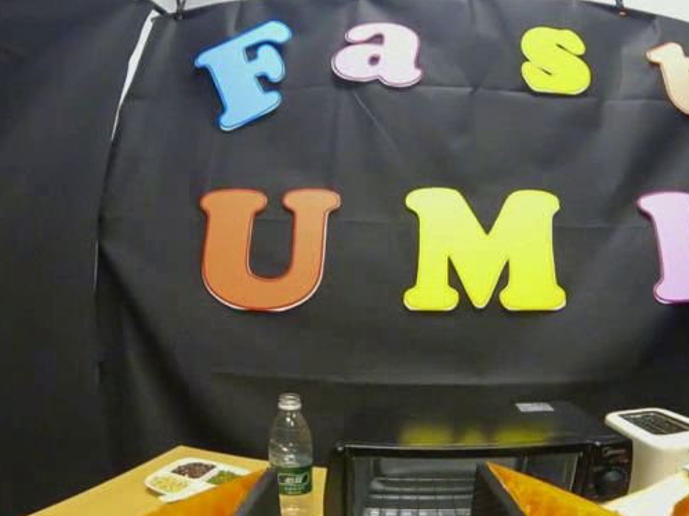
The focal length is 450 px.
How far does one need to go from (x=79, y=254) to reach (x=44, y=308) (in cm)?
15.5

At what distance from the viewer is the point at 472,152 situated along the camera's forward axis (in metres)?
0.917

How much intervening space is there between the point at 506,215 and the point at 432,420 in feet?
1.844

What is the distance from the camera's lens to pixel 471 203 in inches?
35.04

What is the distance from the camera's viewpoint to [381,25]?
101.0 centimetres

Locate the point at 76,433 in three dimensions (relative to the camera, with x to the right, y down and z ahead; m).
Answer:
(-0.589, 0.413, 0.751)

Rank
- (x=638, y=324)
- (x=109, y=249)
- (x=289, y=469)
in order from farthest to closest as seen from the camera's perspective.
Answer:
(x=109, y=249), (x=638, y=324), (x=289, y=469)

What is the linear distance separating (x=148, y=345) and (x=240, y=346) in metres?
0.223

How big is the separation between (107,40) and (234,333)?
886 millimetres

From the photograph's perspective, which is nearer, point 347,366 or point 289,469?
point 289,469

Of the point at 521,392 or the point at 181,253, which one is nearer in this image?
the point at 521,392

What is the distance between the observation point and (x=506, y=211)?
88.4 cm

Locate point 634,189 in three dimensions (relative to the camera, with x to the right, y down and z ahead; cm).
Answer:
(65.6, -19.0, 84.2)

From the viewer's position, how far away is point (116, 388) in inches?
34.12

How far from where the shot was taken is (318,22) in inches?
40.52

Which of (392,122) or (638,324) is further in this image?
(392,122)

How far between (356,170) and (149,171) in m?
0.485

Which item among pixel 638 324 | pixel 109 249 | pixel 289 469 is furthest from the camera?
pixel 109 249

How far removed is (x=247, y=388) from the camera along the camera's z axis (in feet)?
2.806

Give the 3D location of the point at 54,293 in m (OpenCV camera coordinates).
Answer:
(-0.603, 0.071, 0.768)

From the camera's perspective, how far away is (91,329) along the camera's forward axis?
84.0 cm

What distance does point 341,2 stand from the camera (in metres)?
1.043

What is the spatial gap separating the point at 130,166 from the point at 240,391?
0.637 meters
